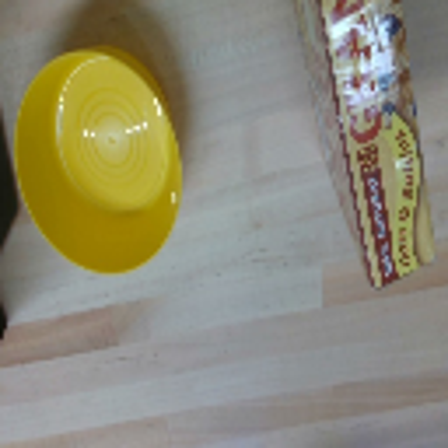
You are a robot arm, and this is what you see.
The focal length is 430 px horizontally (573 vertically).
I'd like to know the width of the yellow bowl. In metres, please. 0.122 m
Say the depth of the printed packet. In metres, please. 0.218 m
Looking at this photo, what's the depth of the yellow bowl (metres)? 0.349 m
